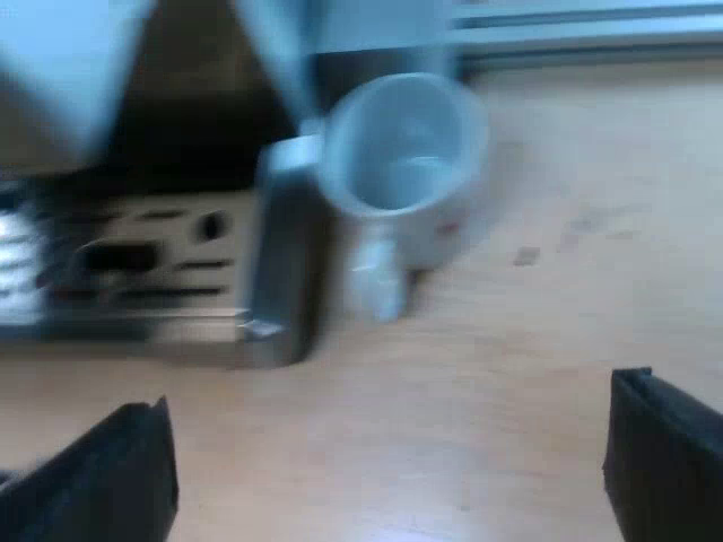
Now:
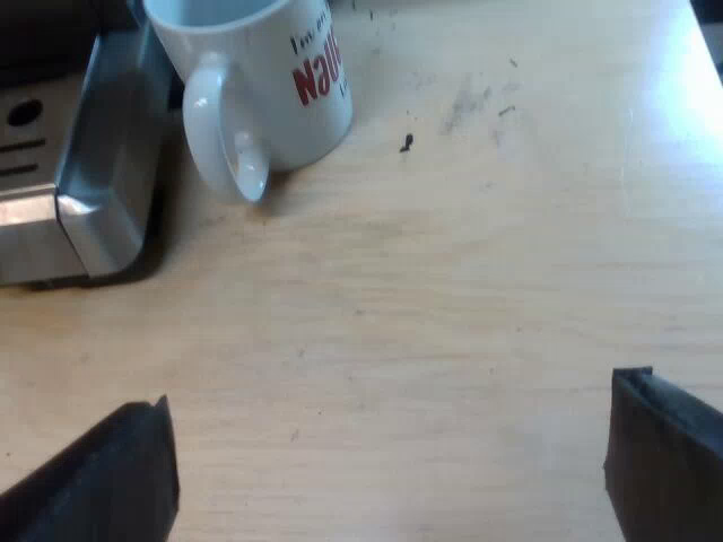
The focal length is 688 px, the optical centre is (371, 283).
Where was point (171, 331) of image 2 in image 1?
[322, 415]
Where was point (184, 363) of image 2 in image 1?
[334, 446]
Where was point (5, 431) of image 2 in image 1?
[198, 483]
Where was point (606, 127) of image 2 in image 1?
[711, 269]
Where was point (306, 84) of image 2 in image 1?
[445, 229]
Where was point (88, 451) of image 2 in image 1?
on the gripper
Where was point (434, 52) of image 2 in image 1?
[558, 155]
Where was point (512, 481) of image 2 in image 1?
out of view
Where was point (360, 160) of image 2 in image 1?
[483, 270]
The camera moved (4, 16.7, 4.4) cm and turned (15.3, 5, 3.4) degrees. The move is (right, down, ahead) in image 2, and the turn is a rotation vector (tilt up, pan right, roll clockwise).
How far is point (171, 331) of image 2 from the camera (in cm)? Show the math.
In image 1: (322, 415)
Lens distortion: small
Corrected for the turn = (322, 415) rotated by (-15.3, -5, -3.4) degrees = (268, 629)
Parallax in y = 629 - 331 = 298 px
Pixels from centre = 629 - 283 = 346 px
Depth = (focal length * move down - pixels from centre * move ahead) / parallax = (688 * 16.7 - 346 * 4.4) / 298 = (11489.6 - 1522.4) / 298 = 9967.2 / 298 = 33.4 cm
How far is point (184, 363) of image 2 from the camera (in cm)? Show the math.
In image 1: (334, 446)
Lens distortion: small
Corrected for the turn = (334, 446) rotated by (-15.3, -5, -3.4) degrees = (282, 665)
Parallax in y = 665 - 363 = 302 px
Pixels from centre = 665 - 283 = 382 px
Depth = (focal length * move down - pixels from centre * move ahead) / parallax = (688 * 16.7 - 382 * 4.4) / 302 = (11489.6 - 1680.8) / 302 = 9808.8 / 302 = 32.5 cm
